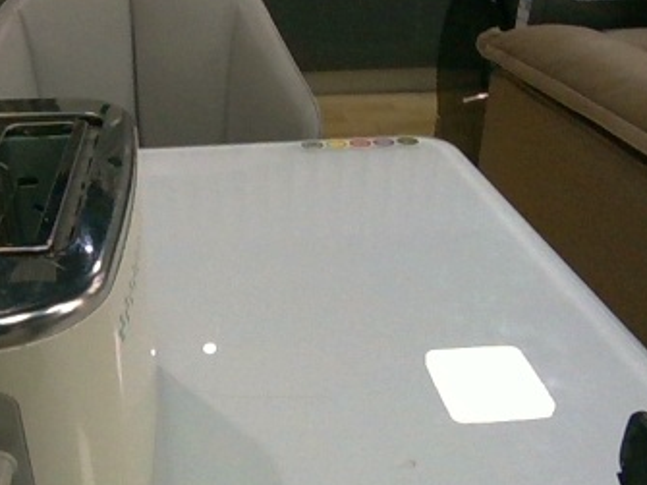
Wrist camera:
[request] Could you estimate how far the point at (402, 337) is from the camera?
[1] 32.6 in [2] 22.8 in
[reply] 2
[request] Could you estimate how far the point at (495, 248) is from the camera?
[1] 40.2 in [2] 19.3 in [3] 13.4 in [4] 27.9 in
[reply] 4
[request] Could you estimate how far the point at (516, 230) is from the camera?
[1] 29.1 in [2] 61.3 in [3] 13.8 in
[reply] 1
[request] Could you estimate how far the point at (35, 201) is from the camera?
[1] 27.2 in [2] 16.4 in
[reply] 2
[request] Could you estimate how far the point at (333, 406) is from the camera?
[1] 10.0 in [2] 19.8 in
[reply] 2
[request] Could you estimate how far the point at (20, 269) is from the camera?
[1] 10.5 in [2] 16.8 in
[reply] 1
